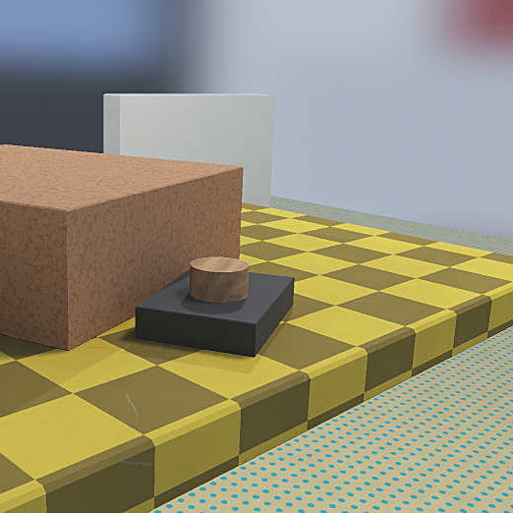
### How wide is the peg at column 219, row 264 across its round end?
1.2 inches

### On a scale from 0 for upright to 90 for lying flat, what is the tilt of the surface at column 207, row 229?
0 degrees

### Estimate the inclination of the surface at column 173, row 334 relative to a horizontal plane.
90 degrees

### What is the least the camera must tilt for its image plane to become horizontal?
76 degrees

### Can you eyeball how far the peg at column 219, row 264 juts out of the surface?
0.6 inches

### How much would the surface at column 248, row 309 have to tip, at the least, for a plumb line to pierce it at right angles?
0 degrees

